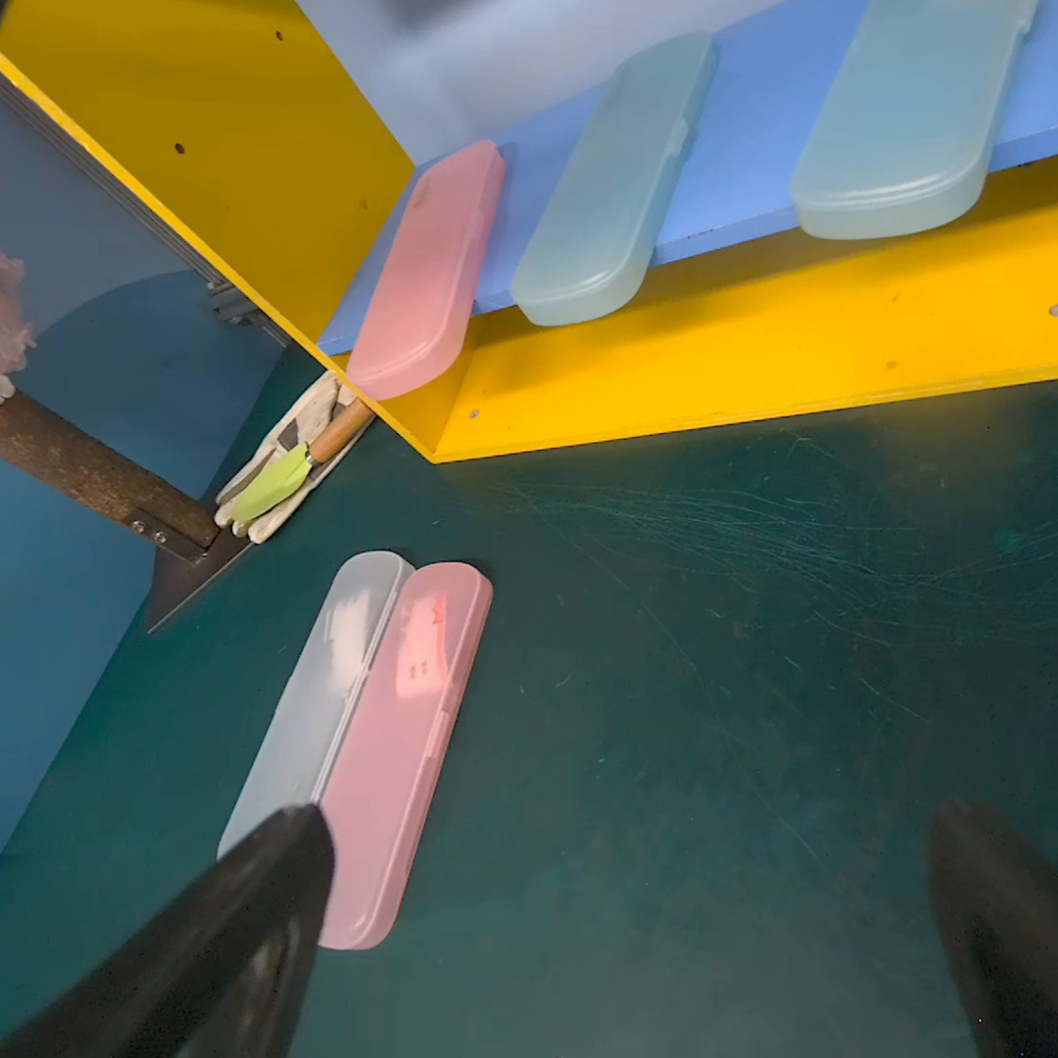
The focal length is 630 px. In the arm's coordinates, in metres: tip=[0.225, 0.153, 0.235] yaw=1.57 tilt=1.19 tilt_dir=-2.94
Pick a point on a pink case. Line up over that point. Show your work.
Pink case: at (382, 780)
Going straight down, the gripper lands at: (885, 972)
Offset right in the image ≈ -0.274 m
Offset up in the image ≈ 0.095 m
Image right, in the arm's axes = (cos(yaw), sin(yaw)) = (cos(1.57), sin(1.57)) = (0.001, 1.000)
Image up, in the arm's axes = (-sin(yaw), cos(yaw)) = (-1.000, 0.001)
Move = offset right · image right + offset up · image up = -0.274 · (0.001, 1.000) + 0.095 · (-1.000, 0.001) = (-0.095, -0.274) m
New position = tip + move = (0.225, 0.153) + (-0.095, -0.274) = (0.130, -0.121) m
Length of the move = √((-0.095)² + (-0.274)²) = 0.290 m
Lined up before moving (within 0.02 m)? 0.290 ≥ 0.02, so no
